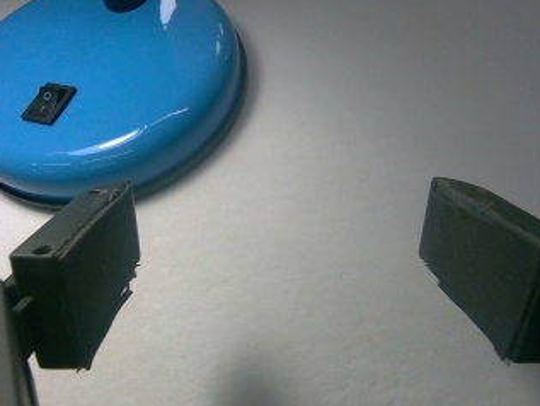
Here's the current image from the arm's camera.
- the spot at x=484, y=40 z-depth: 194 millimeters
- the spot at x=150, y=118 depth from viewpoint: 149 millimeters
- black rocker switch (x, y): x=48, y=103
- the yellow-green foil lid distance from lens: yellow-green foil lid not visible
